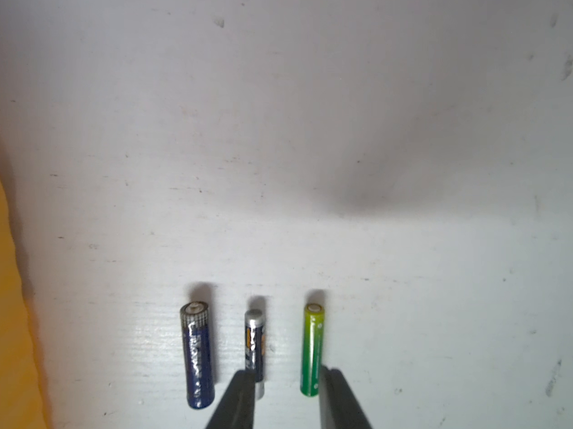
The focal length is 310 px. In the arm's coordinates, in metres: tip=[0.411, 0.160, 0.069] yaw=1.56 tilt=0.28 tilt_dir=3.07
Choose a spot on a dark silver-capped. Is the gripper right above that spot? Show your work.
Dark silver-capped: pixel (255, 342)
Where the gripper would land: (282, 301)
Offset right in the image: about -0.012 m
Offset up in the image: about -0.015 m
Image right, in the arm's axes = (cos(yaw), sin(yaw)) = (cos(1.56), sin(1.56)) = (0.011, 1.000)
Image up, in the arm's axes = (-sin(yaw), cos(yaw)) = (-1.000, 0.011)
Move = offset right * image right + offset up * image up = -0.012 * (0.011, 1.000) + (-0.015) * (-1.000, 0.011) = (0.015, -0.012) m
Goal = tip + move = (0.411, 0.160) + (0.015, -0.012) = (0.426, 0.148) m
Length of the move = sqrt(0.015^2 + (-0.012)^2) = 0.019 m
Lined up (within 0.02 m)? 0.019 < 0.02, so yes
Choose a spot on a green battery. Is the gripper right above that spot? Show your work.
Green battery: pixel (313, 346)
Where the gripper would land: (282, 301)
Offset right in the image: about 0.015 m
Offset up in the image: about -0.018 m
Image right, in the arm's axes = (cos(yaw), sin(yaw)) = (cos(1.56), sin(1.56)) = (0.011, 1.000)
Image up, in the arm's axes = (-sin(yaw), cos(yaw)) = (-1.000, 0.011)
Move = offset right * image right + offset up * image up = 0.015 * (0.011, 1.000) + (-0.018) * (-1.000, 0.011) = (0.018, 0.015) m
Goal = tip + move = (0.411, 0.160) + (0.018, 0.015) = (0.429, 0.175) m
Length of the move = sqrt(0.018^2 + 0.015^2) = 0.023 m
Lined up (within 0.02 m)? 0.023 >= 0.02, so no
